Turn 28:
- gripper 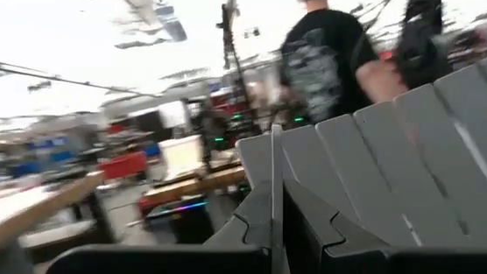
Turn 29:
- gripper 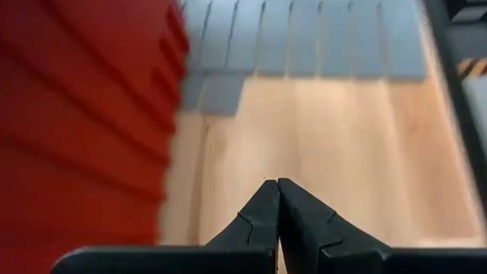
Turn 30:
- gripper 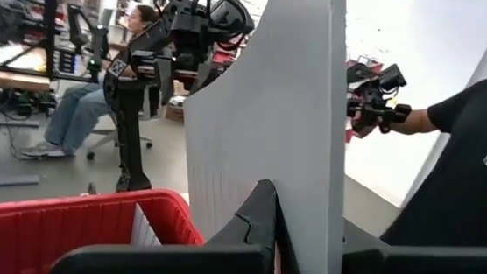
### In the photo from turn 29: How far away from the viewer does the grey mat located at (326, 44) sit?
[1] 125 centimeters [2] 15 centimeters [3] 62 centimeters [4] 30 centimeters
4

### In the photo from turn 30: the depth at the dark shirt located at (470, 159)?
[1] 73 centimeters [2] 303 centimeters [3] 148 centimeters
1

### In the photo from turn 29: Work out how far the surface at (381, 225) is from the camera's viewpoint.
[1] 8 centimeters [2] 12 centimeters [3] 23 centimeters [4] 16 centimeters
3

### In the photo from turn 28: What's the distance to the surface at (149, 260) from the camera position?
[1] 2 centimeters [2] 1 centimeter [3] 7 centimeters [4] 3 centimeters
4

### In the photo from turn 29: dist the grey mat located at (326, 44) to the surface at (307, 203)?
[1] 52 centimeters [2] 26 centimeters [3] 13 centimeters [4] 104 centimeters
2

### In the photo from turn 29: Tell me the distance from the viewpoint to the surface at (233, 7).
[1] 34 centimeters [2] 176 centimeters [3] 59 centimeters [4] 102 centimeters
1

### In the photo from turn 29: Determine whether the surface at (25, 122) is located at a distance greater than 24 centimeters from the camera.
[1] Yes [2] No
2

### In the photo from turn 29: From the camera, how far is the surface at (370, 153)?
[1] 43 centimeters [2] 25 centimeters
2

